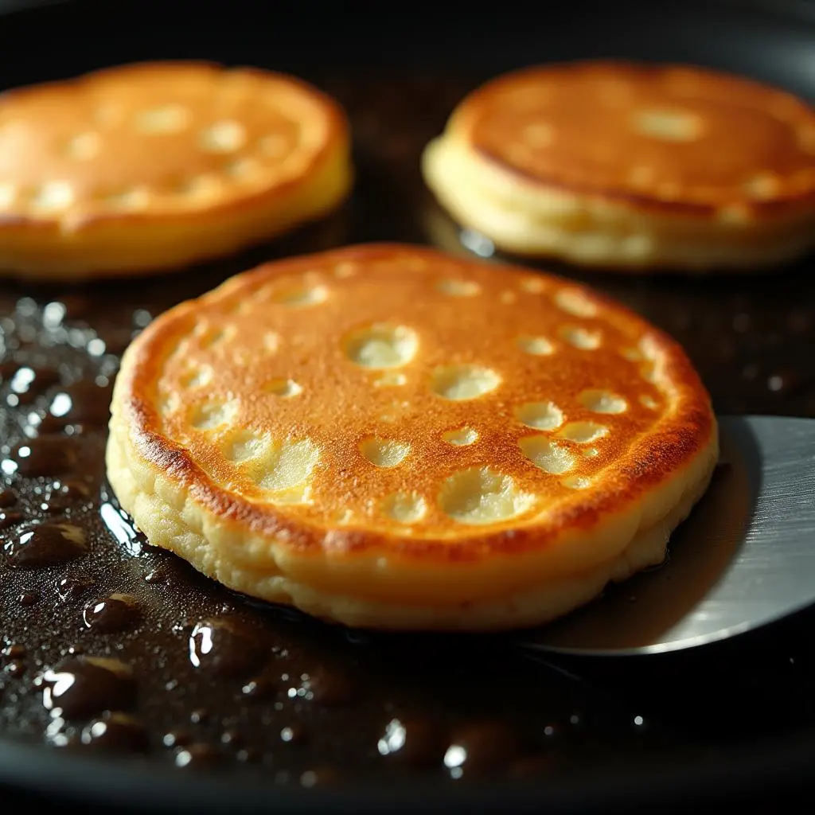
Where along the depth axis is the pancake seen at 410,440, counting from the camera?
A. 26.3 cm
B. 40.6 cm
A
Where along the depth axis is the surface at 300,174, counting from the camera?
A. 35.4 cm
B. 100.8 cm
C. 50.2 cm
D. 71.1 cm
A
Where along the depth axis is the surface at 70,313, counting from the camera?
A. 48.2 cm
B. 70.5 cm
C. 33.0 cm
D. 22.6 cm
C
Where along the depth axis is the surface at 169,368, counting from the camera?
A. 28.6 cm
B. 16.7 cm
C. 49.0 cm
A
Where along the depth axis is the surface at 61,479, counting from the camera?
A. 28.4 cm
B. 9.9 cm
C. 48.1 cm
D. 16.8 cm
A
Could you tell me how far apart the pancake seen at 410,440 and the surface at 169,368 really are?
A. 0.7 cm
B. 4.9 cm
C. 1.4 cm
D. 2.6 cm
B
